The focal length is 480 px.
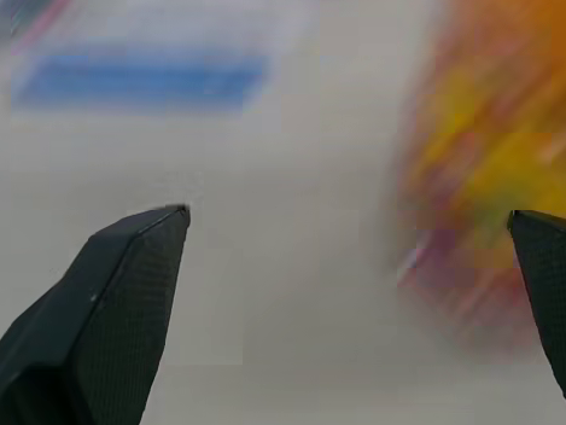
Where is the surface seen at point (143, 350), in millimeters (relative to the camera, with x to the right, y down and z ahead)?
(-22, 22, 78)

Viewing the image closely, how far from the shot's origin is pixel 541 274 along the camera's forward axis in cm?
8.7

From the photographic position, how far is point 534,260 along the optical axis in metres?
0.091

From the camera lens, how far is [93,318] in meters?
0.064

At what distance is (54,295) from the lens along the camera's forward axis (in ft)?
0.220

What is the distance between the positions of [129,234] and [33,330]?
2.0 centimetres

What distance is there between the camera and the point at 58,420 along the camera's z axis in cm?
6.3

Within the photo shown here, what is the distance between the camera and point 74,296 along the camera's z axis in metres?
0.067

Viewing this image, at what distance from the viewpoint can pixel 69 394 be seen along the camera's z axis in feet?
0.200

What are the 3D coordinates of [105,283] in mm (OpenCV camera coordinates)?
(-24, 10, 68)

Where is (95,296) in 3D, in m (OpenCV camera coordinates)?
(-0.025, 0.011, 0.066)

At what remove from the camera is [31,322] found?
0.209 ft

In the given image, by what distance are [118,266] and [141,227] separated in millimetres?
12

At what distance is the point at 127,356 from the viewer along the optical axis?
2.88 inches
